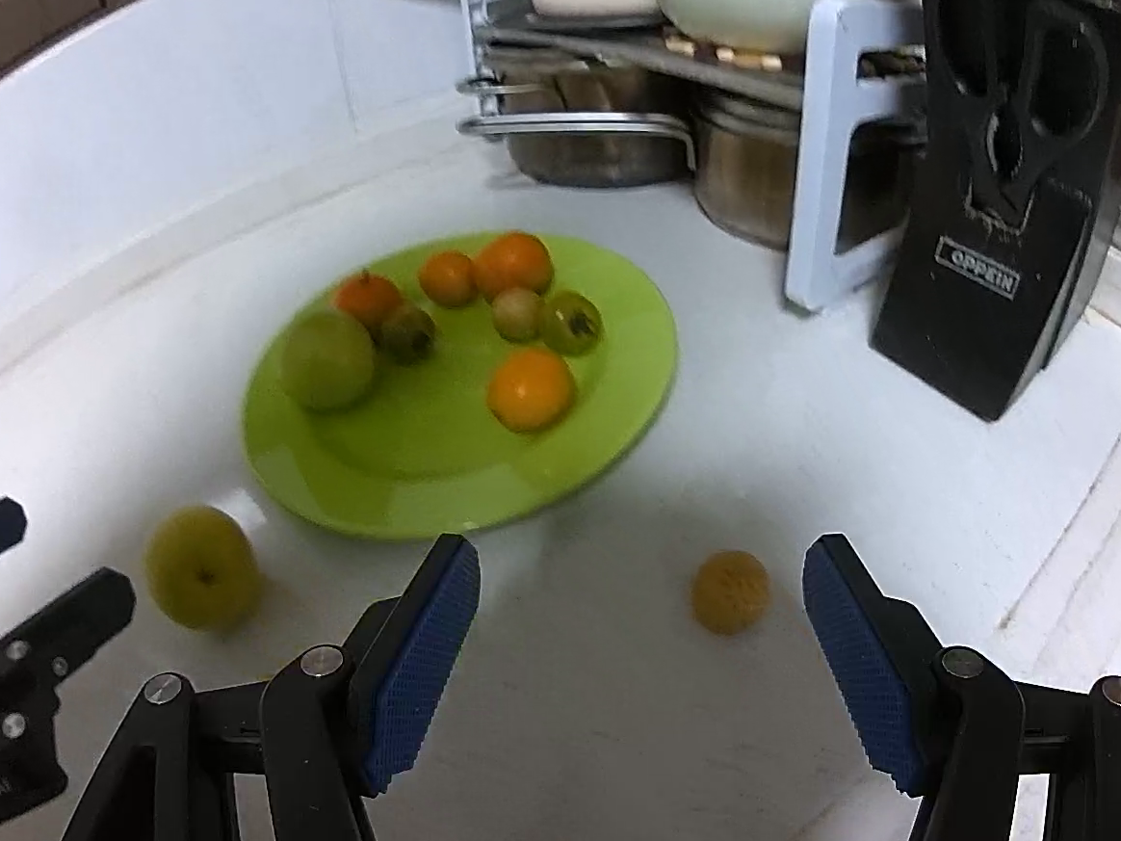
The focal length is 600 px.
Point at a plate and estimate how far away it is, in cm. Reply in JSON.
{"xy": [416, 459], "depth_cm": 24.1}
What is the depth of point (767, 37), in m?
0.255
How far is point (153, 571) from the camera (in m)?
0.154
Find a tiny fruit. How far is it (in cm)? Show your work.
Location: (512, 259)
Opposite edges: (473, 271), (550, 258)
Size in pixels = √((550 − 473)² + (271 − 258)²) = 78 px
Real size ≈ 4.2 cm
Distance = focal length × real size ÷ size in pixels = 600 × 4.2 ÷ 78 = 32.3 cm
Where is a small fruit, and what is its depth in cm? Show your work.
Location: (534, 381)
Opposite edges: (500, 421), (562, 359)
Size in pixels = √((562 − 500)² + (421 − 359)²) = 88 px
Real size ≈ 3.6 cm
Distance = focal length × real size ÷ size in pixels = 600 × 3.6 ÷ 88 = 24.5 cm
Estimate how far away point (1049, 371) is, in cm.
28.0
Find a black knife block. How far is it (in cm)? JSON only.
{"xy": [982, 299], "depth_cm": 23.3}
